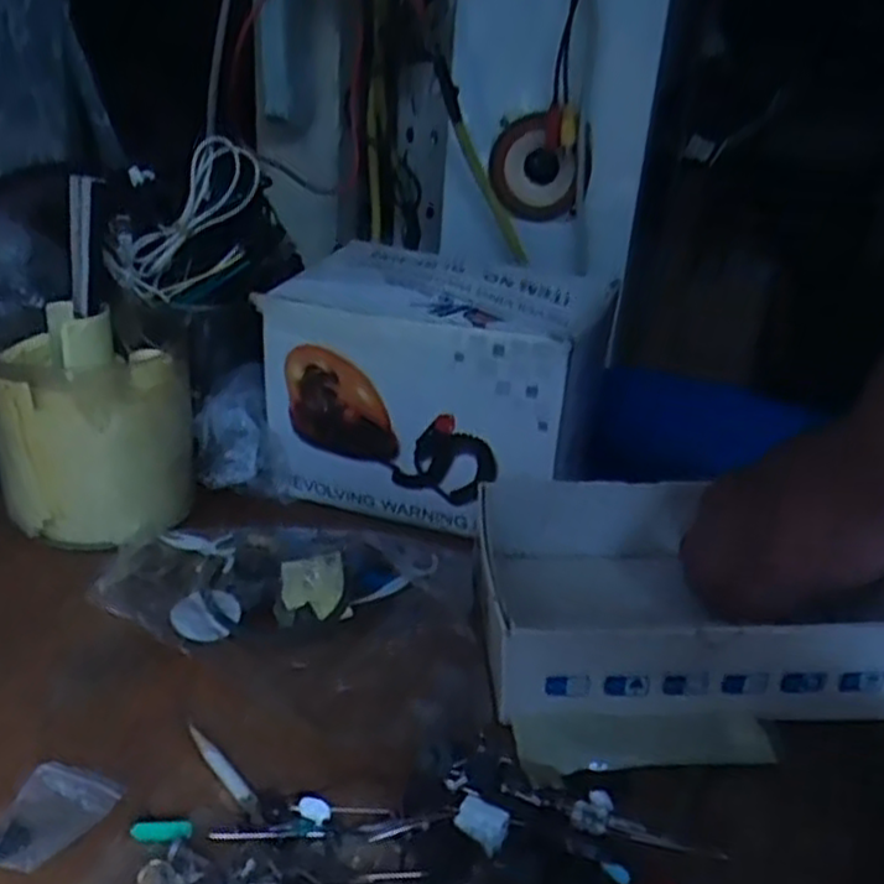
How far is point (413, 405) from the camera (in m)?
0.534
